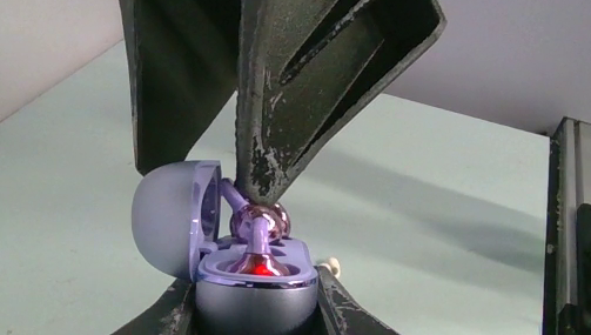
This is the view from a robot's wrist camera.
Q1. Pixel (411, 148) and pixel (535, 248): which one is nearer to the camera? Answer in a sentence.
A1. Pixel (535, 248) is closer to the camera.

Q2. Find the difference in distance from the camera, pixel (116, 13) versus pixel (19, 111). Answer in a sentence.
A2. It's 6.7 inches farther away.

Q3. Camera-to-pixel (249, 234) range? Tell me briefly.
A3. Roughly 4.6 inches.

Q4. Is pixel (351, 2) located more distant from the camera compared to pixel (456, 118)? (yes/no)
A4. no

